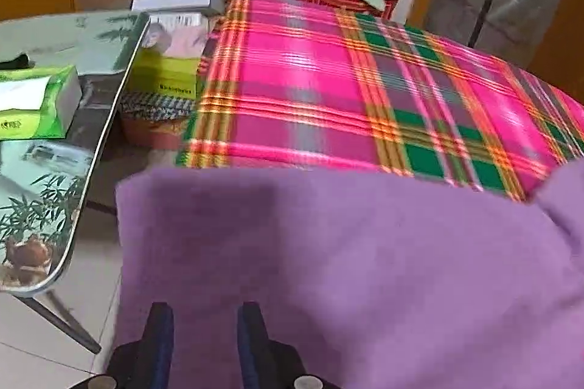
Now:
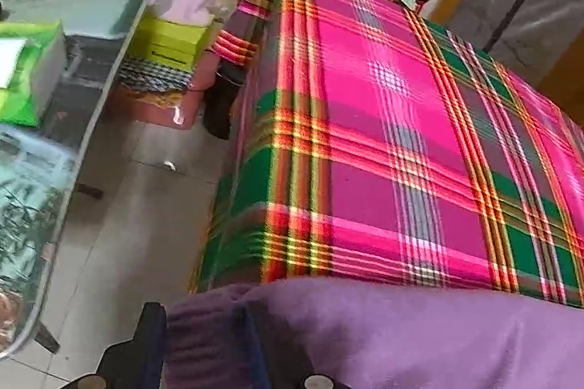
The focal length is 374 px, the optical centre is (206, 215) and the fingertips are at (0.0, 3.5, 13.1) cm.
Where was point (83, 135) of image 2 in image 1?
[97, 140]
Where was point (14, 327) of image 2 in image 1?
[50, 264]
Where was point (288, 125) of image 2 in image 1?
[211, 99]
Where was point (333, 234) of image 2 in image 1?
[234, 152]
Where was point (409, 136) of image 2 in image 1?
[308, 94]
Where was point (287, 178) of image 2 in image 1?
[206, 126]
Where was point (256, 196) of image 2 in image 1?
[186, 138]
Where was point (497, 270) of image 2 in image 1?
[387, 171]
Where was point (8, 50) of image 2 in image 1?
[37, 85]
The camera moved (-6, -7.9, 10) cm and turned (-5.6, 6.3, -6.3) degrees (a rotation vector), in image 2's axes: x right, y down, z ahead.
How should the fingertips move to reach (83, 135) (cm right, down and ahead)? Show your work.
Same point in image 1: (97, 140)
Lens distortion: small
Corrected for the turn = (97, 140) rotated by (5.6, -6.3, 6.3) degrees = (59, 83)
Parallax in y = 83 - 135 = -52 px
Pixels from centre = 83 - 215 = -132 px
Depth = (focal length × move down - pixels from centre × move ahead) / parallax = (374 × (-7.9) - (-132) × 10) / (-52) = (-2954.6 - (-1320)) / (-52) = -1634.6 / (-52) = 31.4 cm
Right of the camera ≈ -10.9 cm
Down from the camera ≈ -7.1 cm
Offset = (right, down, depth) - fingertips = (-10.9, -7.1, 31.4) - (0.0, 3.5, 13.1) = (-10.9, -10.6, 18.3) cm
Between the fingers? no
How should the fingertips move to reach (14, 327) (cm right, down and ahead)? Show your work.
Same point in image 1: (50, 264)
Lens distortion: too large to triangulate
Estimated depth ≈ 22.2 cm
Right of the camera ≈ -13.1 cm
Down from the camera ≈ 7.6 cm
Offset = (right, down, depth) - fingertips = (-13.1, 7.6, 22.2) - (0.0, 3.5, 13.1) = (-13.1, 4.1, 9.1) cm
Between the fingers? no
